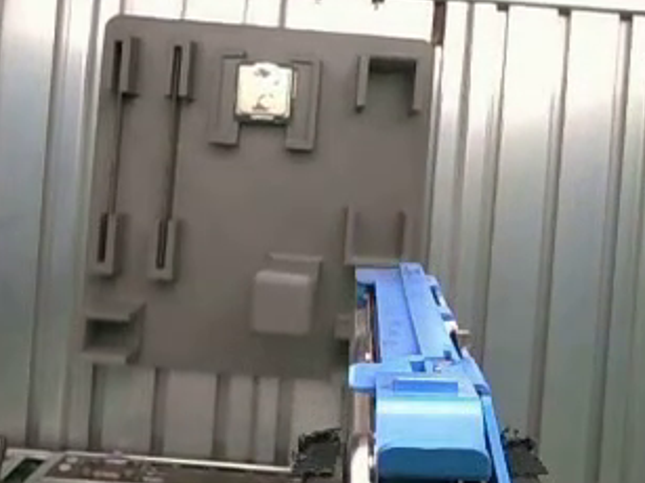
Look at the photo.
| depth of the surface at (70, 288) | 54 centimetres. |
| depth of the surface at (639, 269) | 53 centimetres. |
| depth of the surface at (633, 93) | 52 centimetres. |
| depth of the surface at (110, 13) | 52 centimetres. |
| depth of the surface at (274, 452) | 54 centimetres. |
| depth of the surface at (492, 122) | 52 centimetres. |
